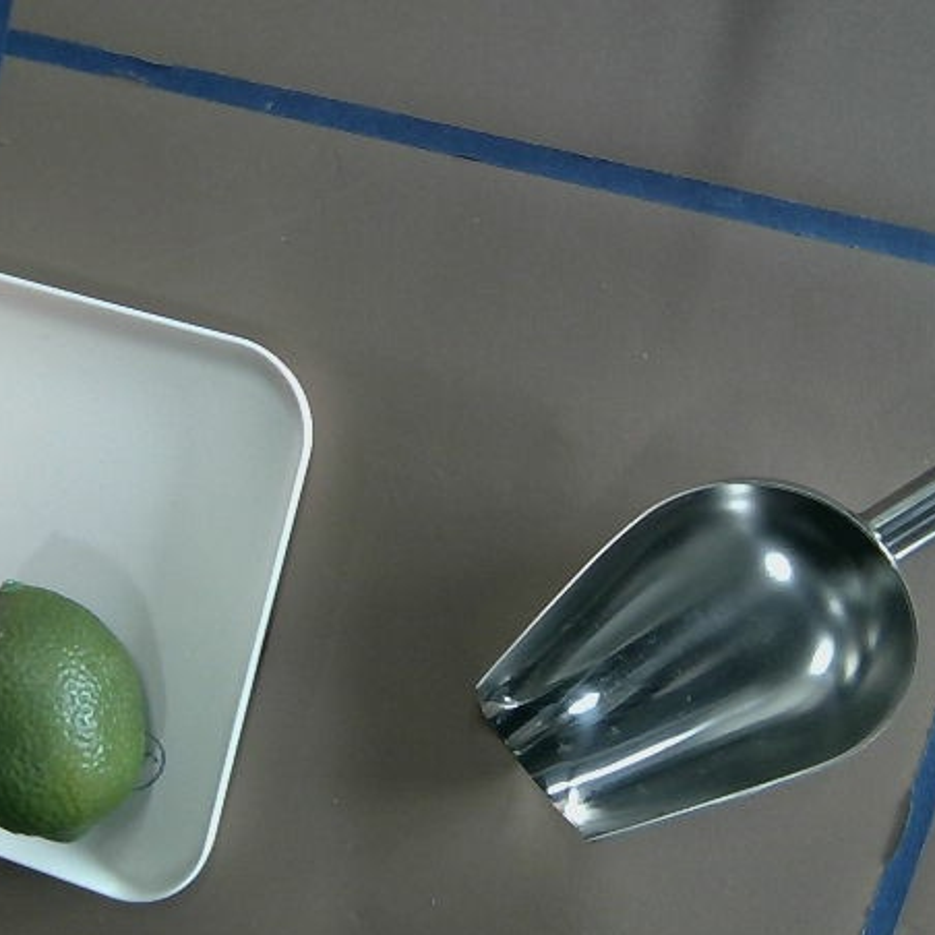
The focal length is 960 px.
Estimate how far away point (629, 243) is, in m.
0.330
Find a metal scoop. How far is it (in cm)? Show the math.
Position in the image: (727, 650)
Edges: (788, 484), (870, 736)
Size in the image = sqrt((870 - 788)^2 + (736 - 484)^2) = 265 px
Real size: about 8.3 cm
Depth = focal length * real size / size in the image = 960 * 8.3 / 265 = 30.1 cm
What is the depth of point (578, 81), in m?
0.328
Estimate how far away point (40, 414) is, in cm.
36.7
